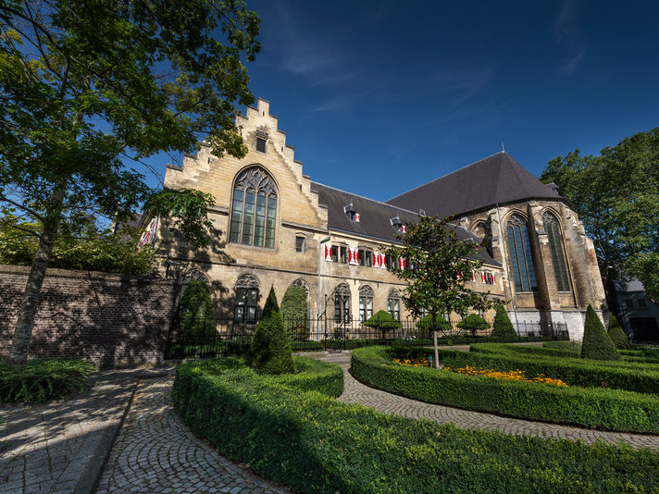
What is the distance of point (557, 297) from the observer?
2927 cm

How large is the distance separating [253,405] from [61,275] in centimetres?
942

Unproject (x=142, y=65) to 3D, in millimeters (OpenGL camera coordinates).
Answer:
(-4257, 4126, -6569)

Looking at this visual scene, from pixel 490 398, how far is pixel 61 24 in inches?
476

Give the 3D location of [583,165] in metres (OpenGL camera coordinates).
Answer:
(28.87, 9.29, -33.20)

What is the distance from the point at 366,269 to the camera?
22.5m

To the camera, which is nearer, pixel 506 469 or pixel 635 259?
pixel 506 469

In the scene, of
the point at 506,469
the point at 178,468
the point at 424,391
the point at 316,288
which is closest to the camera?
the point at 506,469

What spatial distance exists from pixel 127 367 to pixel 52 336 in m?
2.39

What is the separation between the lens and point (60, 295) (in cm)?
935

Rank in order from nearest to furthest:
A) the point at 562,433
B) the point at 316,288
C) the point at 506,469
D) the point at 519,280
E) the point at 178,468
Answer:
the point at 506,469 → the point at 178,468 → the point at 562,433 → the point at 316,288 → the point at 519,280

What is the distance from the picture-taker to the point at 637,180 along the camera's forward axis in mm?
25555

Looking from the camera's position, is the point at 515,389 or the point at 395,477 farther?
the point at 515,389

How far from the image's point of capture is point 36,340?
351 inches

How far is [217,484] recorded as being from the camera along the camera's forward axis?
11.6 ft

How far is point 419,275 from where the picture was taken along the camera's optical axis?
10.7 m

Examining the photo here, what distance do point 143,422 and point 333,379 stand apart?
3954 mm

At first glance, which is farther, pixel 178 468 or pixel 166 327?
pixel 166 327

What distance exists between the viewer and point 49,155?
555cm

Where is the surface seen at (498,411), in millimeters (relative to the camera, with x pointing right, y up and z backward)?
(3764, -3666, -6495)

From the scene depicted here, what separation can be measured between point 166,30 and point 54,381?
26.6 ft

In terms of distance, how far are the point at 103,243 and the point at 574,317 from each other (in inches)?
1467

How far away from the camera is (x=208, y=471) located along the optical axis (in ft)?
12.5
